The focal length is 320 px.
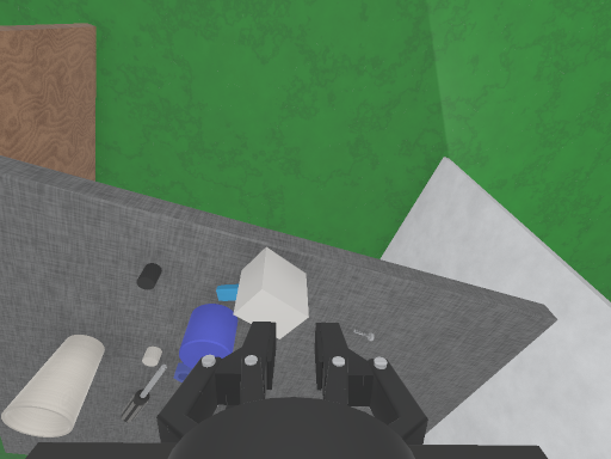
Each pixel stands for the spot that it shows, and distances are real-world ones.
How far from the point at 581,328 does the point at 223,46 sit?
96.2cm

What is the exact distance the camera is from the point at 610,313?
1.587 feet

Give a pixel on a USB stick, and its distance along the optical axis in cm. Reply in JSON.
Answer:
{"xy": [227, 292], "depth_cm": 35.1}

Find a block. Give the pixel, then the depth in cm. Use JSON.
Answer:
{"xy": [272, 293], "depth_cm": 28.5}

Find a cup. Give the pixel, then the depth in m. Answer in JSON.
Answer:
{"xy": [56, 390], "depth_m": 0.332}

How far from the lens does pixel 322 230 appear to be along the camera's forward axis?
1149mm

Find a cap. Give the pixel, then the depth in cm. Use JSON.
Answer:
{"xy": [149, 276], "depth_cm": 32.0}

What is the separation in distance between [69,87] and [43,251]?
0.63 meters

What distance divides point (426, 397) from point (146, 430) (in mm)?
466

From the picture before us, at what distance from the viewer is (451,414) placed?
0.71 meters

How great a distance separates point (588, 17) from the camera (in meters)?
0.82

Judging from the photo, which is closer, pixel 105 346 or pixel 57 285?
pixel 57 285

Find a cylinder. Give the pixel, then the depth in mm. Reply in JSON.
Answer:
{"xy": [208, 334], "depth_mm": 336}

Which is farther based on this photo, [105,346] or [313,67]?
[313,67]

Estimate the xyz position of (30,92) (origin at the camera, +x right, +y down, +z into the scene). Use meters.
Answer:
(-0.545, -0.271, 0.630)

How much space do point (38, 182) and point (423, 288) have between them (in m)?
0.40

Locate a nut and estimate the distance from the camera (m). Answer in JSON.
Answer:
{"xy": [181, 372], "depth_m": 0.422}

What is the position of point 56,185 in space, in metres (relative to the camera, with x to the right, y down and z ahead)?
(-0.225, -0.039, 0.287)

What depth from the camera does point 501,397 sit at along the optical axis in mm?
613

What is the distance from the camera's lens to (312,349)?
1.405 ft

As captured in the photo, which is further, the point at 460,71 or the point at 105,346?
the point at 460,71

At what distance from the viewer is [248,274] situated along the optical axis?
12.72 inches

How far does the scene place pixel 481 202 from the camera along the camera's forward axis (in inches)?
31.56
